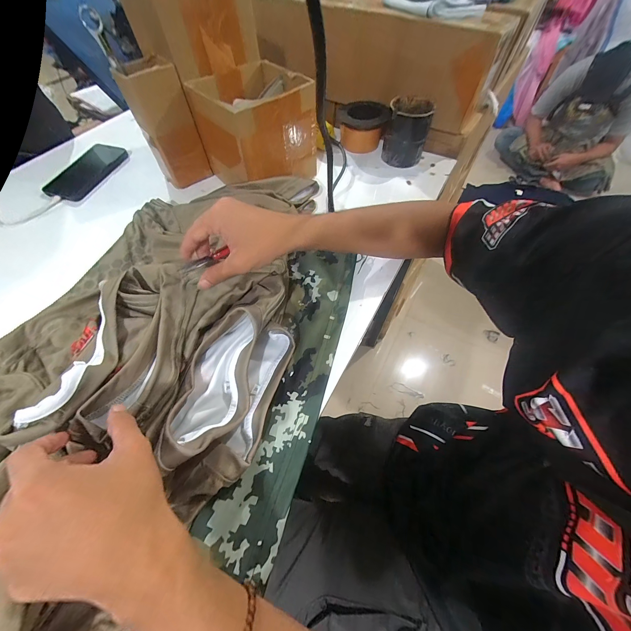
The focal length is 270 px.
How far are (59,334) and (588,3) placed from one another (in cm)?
254.8

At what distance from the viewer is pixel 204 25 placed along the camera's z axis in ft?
1.353

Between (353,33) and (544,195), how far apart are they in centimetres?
158.8

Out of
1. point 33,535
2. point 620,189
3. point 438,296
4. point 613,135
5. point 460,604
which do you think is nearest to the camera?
point 33,535

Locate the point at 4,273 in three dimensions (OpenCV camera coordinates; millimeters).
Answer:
(-496, -67, 436)

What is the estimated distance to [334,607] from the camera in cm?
34.3

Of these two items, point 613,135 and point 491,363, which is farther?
point 613,135

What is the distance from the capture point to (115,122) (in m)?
0.628

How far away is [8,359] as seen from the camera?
0.303 metres

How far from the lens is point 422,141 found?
528 millimetres

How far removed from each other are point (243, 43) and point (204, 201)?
299mm

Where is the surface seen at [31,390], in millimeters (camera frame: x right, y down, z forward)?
(-284, 75, 274)

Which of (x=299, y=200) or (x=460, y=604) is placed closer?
(x=460, y=604)

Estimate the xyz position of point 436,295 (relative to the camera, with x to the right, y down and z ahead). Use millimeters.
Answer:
(589, -97, 1333)

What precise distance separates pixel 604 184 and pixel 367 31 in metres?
1.812

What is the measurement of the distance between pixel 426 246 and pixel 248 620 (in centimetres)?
41.1

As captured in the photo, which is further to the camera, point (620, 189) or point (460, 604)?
point (620, 189)

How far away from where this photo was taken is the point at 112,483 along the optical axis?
19.0 centimetres

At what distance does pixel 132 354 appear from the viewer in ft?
0.986

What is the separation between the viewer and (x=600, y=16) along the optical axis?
1.373m

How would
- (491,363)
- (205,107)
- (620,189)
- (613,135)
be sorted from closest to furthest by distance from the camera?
1. (205,107)
2. (491,363)
3. (613,135)
4. (620,189)

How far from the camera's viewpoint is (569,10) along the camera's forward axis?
1497mm

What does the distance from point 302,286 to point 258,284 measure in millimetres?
64
